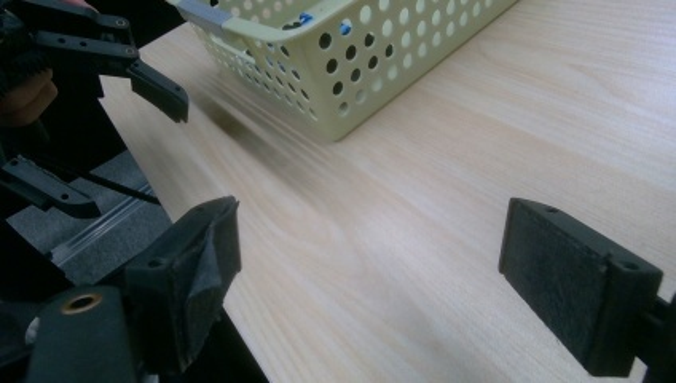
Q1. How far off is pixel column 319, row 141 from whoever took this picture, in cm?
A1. 24.5

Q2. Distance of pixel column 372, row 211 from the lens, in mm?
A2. 196

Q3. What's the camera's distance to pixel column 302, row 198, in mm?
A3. 215

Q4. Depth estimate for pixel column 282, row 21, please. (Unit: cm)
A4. 37.1

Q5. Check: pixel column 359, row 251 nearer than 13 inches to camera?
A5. yep

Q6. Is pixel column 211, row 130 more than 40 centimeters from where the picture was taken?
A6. nope

